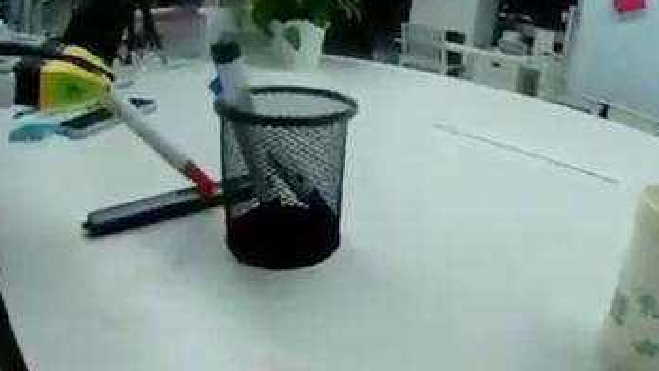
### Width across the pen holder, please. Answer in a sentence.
My estimate is 7.0 cm.

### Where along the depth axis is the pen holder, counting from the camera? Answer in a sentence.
It's roughly 20.5 cm from the lens.

